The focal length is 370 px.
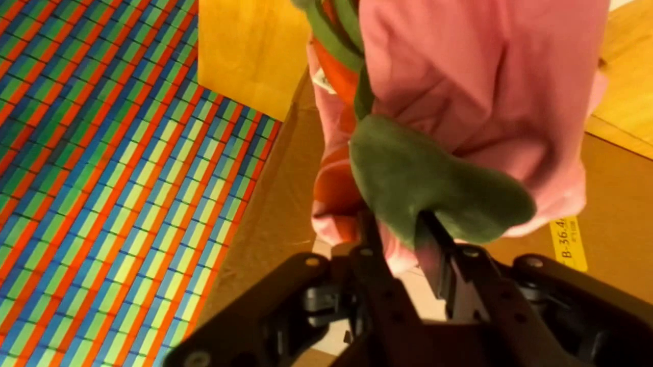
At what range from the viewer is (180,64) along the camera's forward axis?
614mm

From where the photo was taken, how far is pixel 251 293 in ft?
0.341

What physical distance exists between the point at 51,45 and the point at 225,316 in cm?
63.0

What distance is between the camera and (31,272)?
0.478 m

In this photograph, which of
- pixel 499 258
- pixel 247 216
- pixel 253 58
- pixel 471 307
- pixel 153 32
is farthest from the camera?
pixel 153 32

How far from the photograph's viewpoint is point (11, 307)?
1.523 ft

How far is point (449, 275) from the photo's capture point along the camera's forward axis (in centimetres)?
12.7

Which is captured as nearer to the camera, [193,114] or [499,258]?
[499,258]

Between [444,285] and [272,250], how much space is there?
0.398 ft

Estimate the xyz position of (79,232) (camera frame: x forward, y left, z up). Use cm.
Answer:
(50.7, 33.7, -6.3)

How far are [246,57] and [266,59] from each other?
0.021m

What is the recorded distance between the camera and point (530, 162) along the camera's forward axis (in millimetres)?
155

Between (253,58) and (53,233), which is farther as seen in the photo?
(53,233)

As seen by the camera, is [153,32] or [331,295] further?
[153,32]

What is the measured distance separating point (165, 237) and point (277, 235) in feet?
1.257

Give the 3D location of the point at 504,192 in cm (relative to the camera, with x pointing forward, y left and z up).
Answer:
(13.8, -6.5, -0.3)

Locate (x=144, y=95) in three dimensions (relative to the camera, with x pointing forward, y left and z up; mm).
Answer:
(580, 284, 140)

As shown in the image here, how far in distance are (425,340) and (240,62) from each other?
36.3 centimetres

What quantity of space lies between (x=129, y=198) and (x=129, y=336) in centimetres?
19.1

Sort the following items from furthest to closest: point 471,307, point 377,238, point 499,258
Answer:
point 499,258 > point 377,238 > point 471,307

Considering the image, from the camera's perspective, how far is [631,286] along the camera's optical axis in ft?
0.950

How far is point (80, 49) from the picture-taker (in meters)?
0.558

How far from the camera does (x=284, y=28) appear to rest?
0.331 metres
